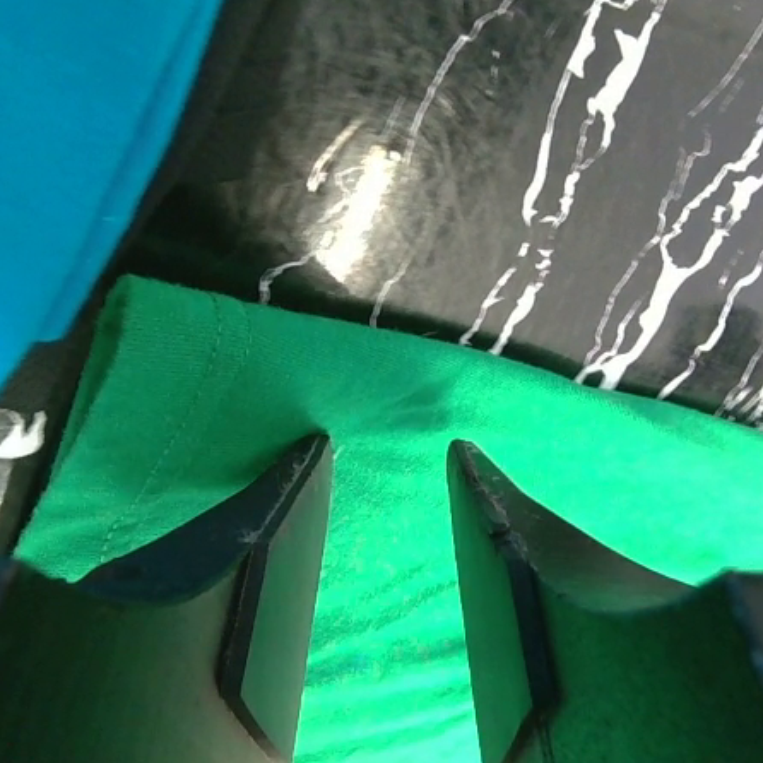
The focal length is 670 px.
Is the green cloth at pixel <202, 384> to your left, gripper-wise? yes
